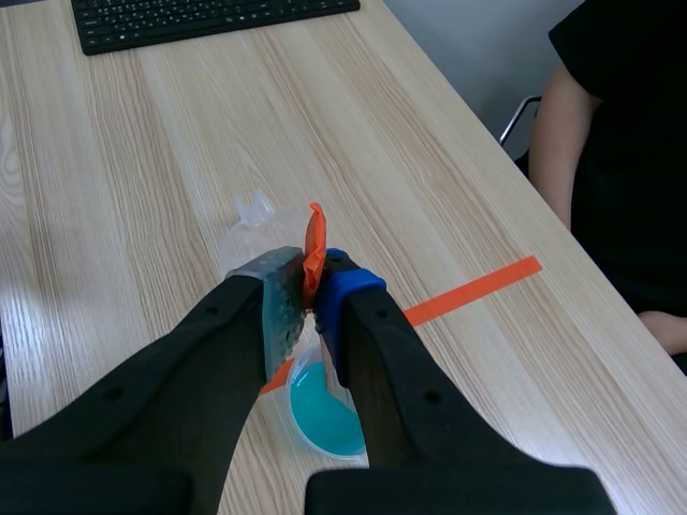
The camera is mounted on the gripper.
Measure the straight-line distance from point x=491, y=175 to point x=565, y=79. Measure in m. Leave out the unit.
0.225
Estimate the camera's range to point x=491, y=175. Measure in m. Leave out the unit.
0.544
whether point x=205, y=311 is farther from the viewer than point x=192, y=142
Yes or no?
no
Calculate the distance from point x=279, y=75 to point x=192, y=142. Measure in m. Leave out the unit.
0.165
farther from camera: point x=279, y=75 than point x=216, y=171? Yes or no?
yes
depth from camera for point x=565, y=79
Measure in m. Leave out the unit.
0.622
